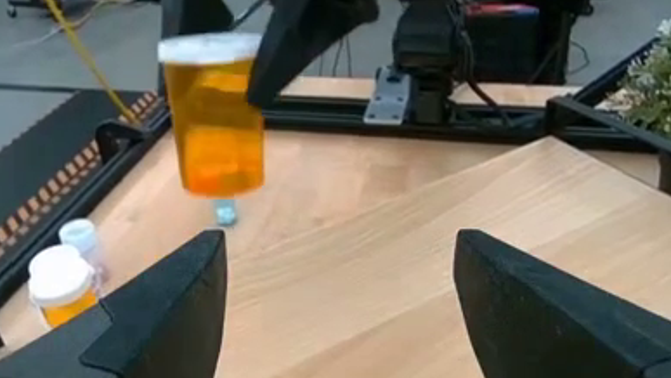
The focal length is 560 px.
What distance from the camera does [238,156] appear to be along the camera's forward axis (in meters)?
0.236

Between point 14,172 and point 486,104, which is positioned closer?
point 486,104

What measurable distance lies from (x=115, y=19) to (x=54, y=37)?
0.472m

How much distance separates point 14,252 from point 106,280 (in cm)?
10.1

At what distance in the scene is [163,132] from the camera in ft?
2.549

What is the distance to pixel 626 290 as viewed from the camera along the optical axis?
1.004ft

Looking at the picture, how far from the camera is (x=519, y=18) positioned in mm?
1690

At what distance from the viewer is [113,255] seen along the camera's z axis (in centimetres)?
57.1

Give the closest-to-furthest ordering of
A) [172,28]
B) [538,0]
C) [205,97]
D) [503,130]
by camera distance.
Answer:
[205,97], [172,28], [503,130], [538,0]

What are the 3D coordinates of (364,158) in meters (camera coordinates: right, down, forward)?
(0.035, -0.039, 0.704)

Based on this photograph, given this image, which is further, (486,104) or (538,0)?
(538,0)

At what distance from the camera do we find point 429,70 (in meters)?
0.702

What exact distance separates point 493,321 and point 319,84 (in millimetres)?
821

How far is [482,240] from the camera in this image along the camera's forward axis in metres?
0.100

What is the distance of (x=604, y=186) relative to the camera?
0.385 meters

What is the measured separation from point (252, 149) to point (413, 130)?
51.3cm

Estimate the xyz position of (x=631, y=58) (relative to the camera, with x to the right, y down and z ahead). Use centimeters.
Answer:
(31.7, -14.2, 61.7)

